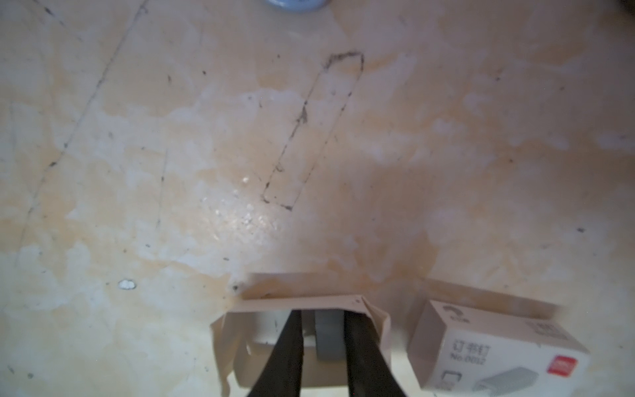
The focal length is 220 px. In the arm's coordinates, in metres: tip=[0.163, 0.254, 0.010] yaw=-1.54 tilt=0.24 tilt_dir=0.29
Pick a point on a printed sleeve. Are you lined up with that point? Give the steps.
Printed sleeve: at (498, 346)
Where the gripper would land: (319, 321)
Gap right in the image ≈ 0.064 m
Gap up in the image ≈ 0.003 m
Image right, in the arm's axes = (cos(yaw), sin(yaw)) = (cos(-1.54), sin(-1.54)) = (0.031, -1.000)
Image up, in the arm's axes = (-sin(yaw), cos(yaw)) = (1.000, 0.031)
Move = gap right × image right + gap up × image up = 0.064 × (0.031, -1.000) + 0.003 × (1.000, 0.031) = (0.005, -0.064) m
Goal = tip + move = (0.163, 0.254) + (0.005, -0.064) = (0.168, 0.190) m
Distance to move = √(0.005² + (-0.064)²) = 0.064 m
Lined up (within 0.02 m)? 0.064 ≥ 0.02, so no
